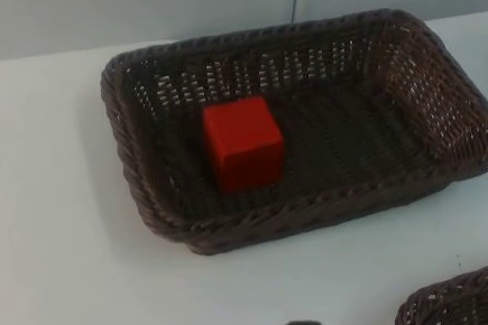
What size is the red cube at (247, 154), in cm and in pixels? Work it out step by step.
True size ≈ 6.9 cm
Edge pixels: (236, 101), (254, 187)
Size in pixels = √((254 - 236)² + (187 - 101)²) = 88 px
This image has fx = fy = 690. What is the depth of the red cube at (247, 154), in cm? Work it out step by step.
Depth = focal length · true size / size in pixels = 690 · 6.9 / 88 = 54.1 cm
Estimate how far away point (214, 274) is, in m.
0.52
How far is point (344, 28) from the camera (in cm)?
60.9
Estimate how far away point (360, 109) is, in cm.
62.0
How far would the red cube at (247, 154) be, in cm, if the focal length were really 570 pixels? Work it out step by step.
Depth = focal length · true size / size in pixels = 570 · 6.9 / 88 = 44.7 cm
